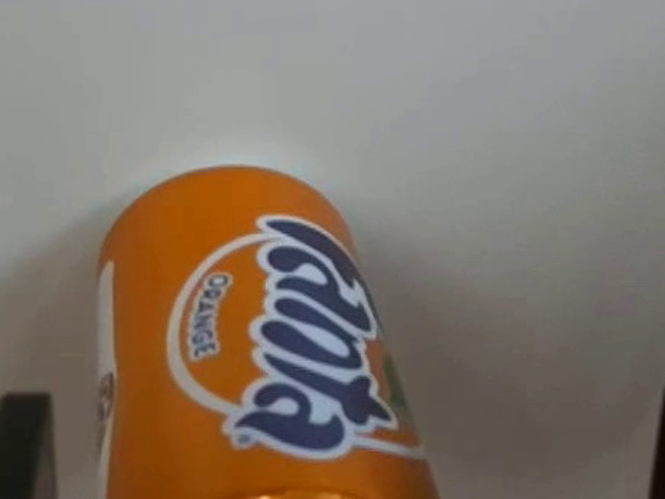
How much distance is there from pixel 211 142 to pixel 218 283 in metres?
0.047

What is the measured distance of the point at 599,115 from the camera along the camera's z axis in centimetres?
25.4

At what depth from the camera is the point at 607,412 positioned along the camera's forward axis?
0.305 meters

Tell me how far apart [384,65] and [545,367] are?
0.320 feet

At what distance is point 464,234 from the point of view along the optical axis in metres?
0.265

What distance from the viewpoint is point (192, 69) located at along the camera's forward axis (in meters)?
0.229

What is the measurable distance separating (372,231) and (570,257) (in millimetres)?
48

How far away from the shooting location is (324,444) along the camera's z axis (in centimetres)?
17.3

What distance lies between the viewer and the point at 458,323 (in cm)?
27.9

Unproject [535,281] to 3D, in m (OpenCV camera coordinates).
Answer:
(0.046, 0.008, 0.276)

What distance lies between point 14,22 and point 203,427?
0.305 ft

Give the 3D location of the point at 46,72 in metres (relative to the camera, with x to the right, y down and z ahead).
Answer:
(-0.058, -0.036, 0.222)

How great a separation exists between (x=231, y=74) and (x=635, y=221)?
0.102 m

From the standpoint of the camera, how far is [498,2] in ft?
0.768

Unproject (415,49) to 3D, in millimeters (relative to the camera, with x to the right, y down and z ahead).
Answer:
(16, -40, 237)

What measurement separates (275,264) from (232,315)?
16 millimetres

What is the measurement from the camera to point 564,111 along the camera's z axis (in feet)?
0.825

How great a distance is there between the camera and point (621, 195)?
26.7 centimetres
